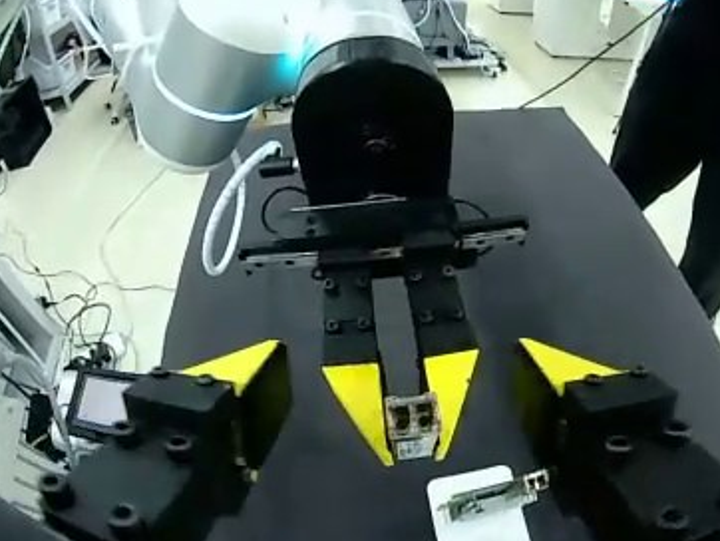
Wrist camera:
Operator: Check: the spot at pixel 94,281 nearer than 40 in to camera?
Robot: No.
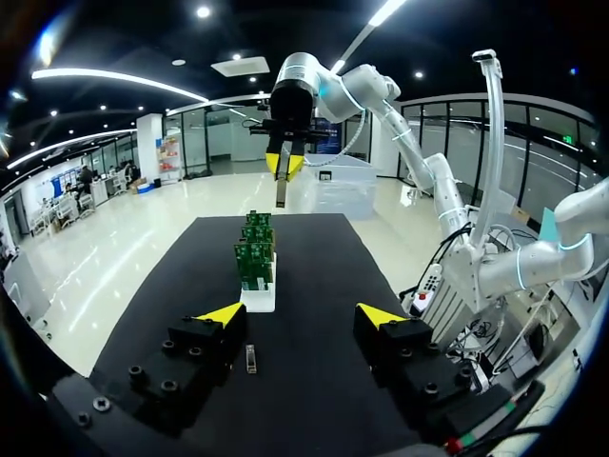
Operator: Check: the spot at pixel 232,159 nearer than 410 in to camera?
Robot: Yes.
